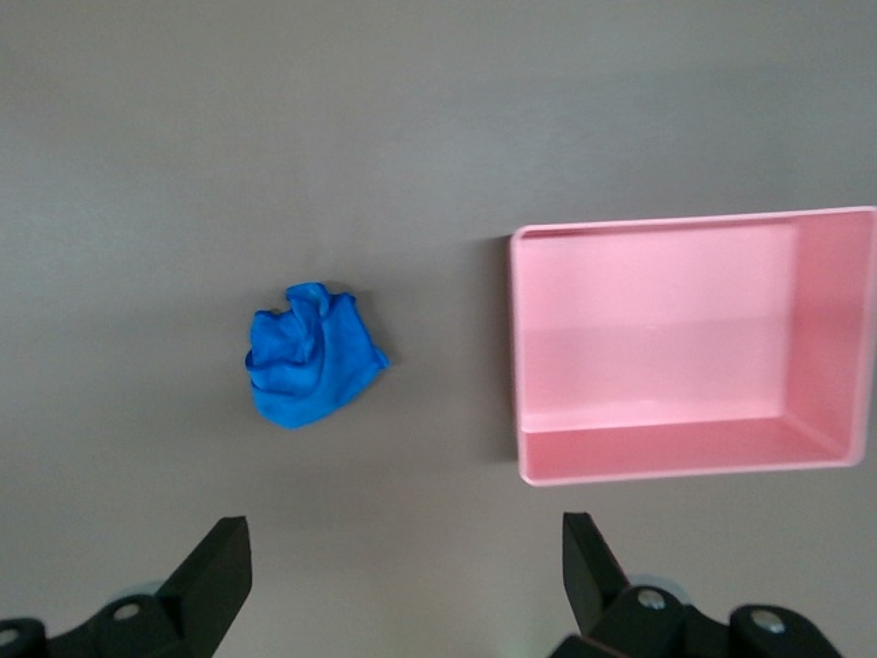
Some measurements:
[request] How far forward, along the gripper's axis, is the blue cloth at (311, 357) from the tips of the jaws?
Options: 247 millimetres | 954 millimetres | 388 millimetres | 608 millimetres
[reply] 388 millimetres
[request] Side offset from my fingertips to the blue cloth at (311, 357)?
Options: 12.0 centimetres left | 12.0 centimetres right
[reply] 12.0 centimetres left
